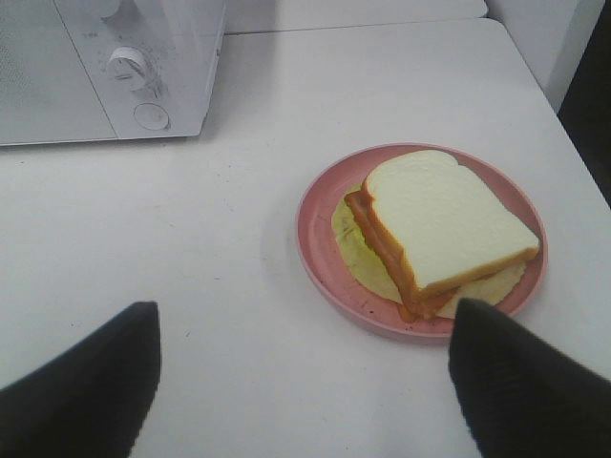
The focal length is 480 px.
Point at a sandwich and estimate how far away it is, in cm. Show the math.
Location: (442, 240)
Opposite edges: (366, 177), (492, 303)
Size in pixels = √((492 − 366)² + (303 − 177)²) = 178 px
Physical size ≈ 14.4 cm
Distance = focal length × physical size / size in pixels = 480 × 14.4 / 178 = 38.8 cm
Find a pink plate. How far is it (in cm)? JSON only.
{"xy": [374, 312], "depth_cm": 38.4}
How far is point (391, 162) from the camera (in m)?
0.430
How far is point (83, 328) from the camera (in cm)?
40.1
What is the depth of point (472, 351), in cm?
10.8
